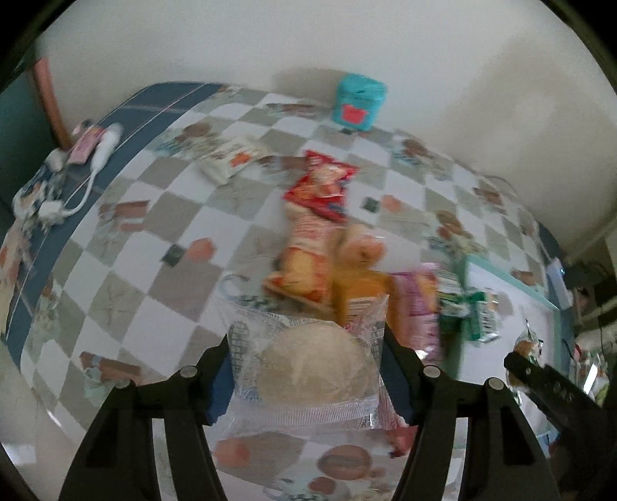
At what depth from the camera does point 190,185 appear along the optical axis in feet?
0.865

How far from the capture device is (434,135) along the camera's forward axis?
37.6cm

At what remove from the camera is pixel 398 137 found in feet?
1.256

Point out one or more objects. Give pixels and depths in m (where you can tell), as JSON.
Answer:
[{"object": "pale round cake", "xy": [312, 365]}, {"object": "teal tin", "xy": [358, 101], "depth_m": 0.312}, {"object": "white packet", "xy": [231, 156], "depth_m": 0.269}, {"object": "checkered tablecloth", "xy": [154, 215], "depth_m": 0.238}, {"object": "tray", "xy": [512, 279]}]

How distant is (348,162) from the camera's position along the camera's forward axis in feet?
1.054

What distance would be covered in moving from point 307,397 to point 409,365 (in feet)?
0.132

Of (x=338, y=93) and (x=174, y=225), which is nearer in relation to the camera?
(x=174, y=225)

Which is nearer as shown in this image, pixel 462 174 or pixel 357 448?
pixel 357 448

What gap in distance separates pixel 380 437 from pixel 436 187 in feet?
1.200

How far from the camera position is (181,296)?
206 millimetres

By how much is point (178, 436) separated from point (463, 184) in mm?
499

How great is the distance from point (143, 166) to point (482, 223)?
0.555 m

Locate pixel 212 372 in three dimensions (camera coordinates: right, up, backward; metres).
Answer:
(-0.034, -0.039, -0.074)

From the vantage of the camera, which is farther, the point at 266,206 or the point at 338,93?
the point at 338,93

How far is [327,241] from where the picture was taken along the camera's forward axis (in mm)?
222

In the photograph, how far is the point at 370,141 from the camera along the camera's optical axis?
360 millimetres

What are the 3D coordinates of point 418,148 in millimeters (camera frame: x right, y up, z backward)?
(211, 222, -377)

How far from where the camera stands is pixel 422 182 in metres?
0.333
